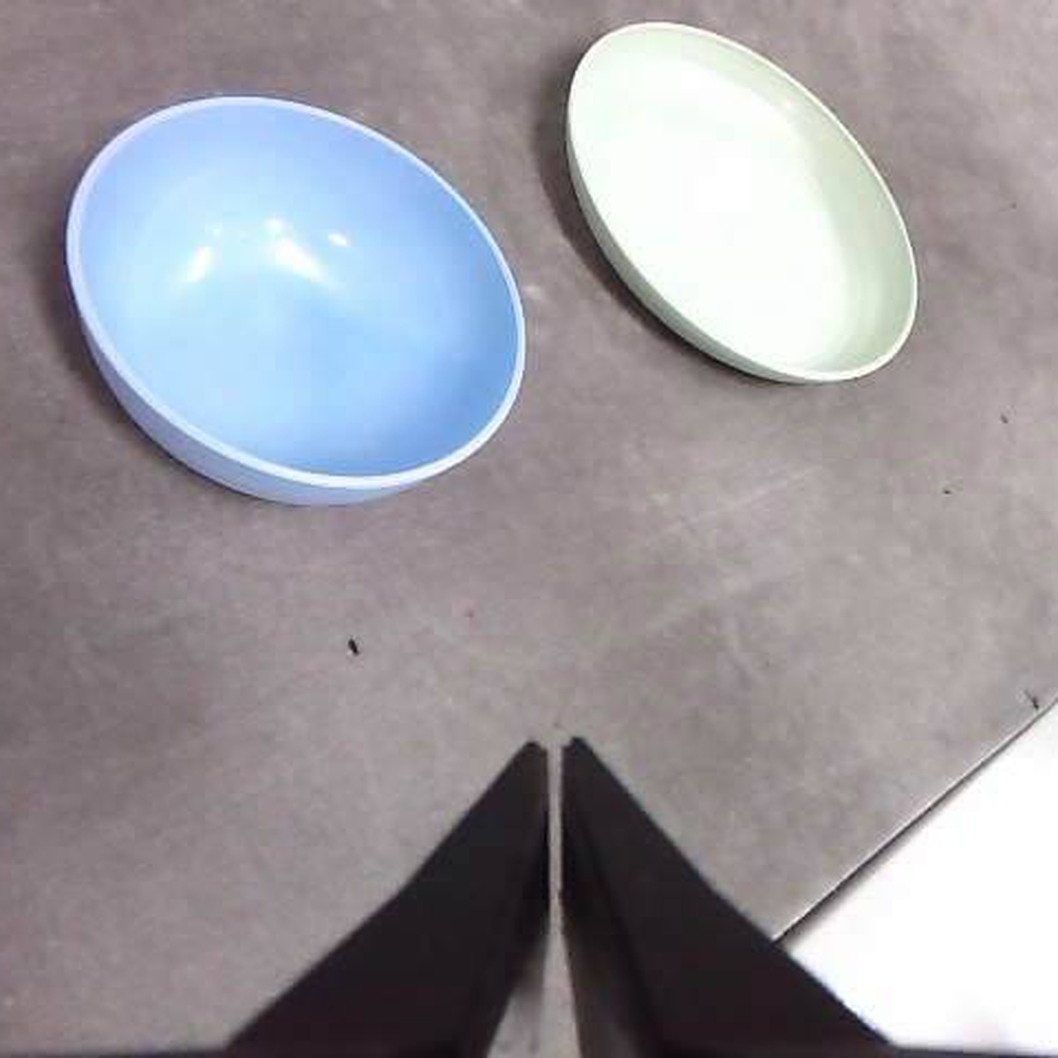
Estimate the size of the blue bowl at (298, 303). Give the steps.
Real span ≈ 13.3 cm
Edge pixels: (229, 97), (363, 498)
Apparent span = √((363 − 229)² + (498 − 97)²) = 423 px
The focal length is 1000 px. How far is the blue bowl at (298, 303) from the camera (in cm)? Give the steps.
Depth = focal length × real span ÷ apparent span = 1000 × 13.3 ÷ 423 = 31.4 cm
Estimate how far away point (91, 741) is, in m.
0.272
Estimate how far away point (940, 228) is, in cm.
59.5
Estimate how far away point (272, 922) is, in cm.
27.6
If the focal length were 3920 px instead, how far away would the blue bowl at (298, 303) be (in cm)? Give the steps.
Depth = focal length × real span ÷ apparent span = 3920 × 13.3 ÷ 423 = 123.3 cm
